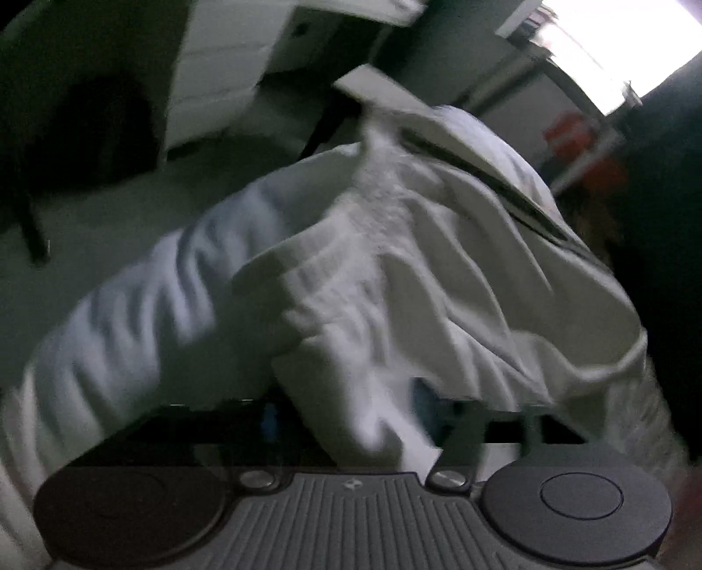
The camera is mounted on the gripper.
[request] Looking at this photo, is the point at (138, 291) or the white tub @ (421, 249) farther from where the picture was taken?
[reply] White tub not found.
[request] Quick one: the point at (416, 87) nearer the lens than the point at (202, 48)? Answer yes or no.
[reply] No.
[request] At which pixel can you see a white cabinet, and how far away, in m?
[reply] (220, 74), 0.756 metres
